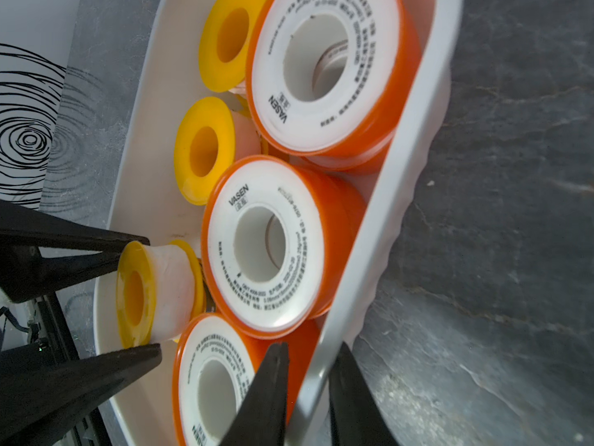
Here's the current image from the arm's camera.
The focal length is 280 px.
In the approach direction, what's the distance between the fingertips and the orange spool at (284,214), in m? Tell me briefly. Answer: 0.034 m ahead.
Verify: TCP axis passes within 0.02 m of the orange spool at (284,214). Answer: no
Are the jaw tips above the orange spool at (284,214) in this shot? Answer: No.
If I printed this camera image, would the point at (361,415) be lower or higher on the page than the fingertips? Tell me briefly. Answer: The point at (361,415) is lower in the camera image.
